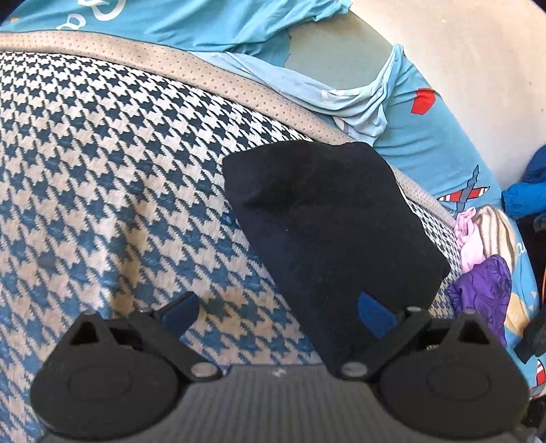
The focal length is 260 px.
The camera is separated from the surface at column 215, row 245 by 0.178 meters.
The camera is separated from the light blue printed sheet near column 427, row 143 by 0.376 meters.
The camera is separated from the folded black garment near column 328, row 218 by 0.210 meters.
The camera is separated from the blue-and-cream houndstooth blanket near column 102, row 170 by 0.147 meters.
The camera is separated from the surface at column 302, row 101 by 0.284 meters.
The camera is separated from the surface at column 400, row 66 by 0.276 meters.
